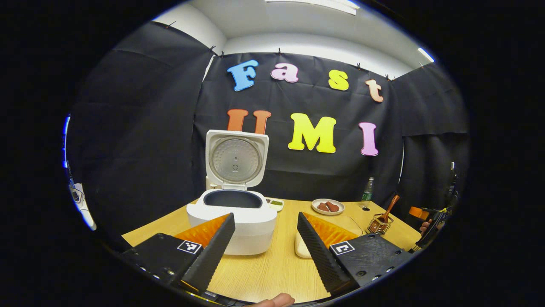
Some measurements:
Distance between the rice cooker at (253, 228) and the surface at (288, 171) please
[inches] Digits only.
26.1

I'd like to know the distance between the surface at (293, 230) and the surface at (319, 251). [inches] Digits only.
18.1

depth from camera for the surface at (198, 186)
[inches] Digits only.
35.9

